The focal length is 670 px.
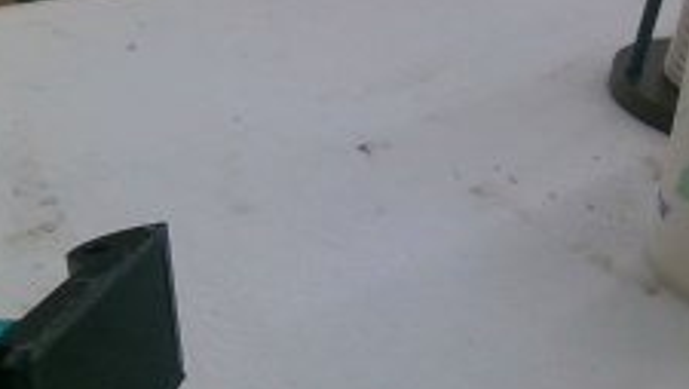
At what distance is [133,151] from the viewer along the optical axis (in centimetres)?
26.4

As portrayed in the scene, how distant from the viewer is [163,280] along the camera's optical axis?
9.8 cm

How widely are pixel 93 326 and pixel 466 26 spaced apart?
0.36 meters

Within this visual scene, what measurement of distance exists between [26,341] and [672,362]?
16.0cm

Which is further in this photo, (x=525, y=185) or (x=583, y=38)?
(x=583, y=38)

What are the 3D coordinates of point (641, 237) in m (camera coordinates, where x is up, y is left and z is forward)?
(-0.014, -0.101, 0.219)

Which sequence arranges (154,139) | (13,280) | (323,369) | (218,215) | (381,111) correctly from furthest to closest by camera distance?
(381,111)
(154,139)
(218,215)
(13,280)
(323,369)

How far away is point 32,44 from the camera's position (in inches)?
13.99

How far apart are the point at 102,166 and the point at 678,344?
20.4cm

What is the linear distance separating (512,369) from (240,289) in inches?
3.18

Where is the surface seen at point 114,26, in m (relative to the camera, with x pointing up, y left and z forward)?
(0.091, 0.125, 0.382)

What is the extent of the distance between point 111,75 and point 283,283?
0.584 ft

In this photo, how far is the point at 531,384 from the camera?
0.536 ft

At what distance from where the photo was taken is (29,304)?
0.19 m

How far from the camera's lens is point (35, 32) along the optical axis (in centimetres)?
37.2

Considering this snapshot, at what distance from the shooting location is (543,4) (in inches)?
17.42

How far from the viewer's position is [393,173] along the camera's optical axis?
9.97 inches

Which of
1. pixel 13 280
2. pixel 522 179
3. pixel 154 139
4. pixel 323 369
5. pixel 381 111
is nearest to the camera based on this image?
pixel 323 369

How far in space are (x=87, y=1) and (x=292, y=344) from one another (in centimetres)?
31.8

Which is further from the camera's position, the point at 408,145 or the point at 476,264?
the point at 408,145

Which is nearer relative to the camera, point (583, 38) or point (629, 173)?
point (629, 173)

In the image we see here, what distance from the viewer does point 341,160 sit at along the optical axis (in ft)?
0.85

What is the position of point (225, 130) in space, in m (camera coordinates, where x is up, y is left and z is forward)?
(0.026, 0.048, 0.280)
